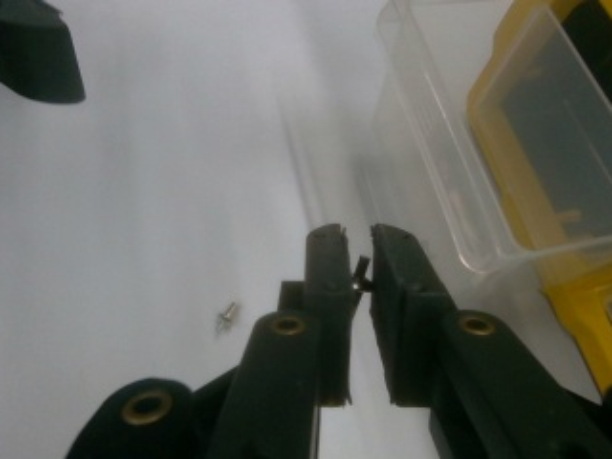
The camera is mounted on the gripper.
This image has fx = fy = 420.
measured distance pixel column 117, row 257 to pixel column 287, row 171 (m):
0.105
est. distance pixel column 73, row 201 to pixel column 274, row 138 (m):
0.119
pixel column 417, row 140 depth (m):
0.156
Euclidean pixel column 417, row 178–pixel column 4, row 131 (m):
0.234
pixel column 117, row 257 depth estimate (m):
0.220
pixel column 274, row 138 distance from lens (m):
0.259
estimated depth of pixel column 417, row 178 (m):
0.204
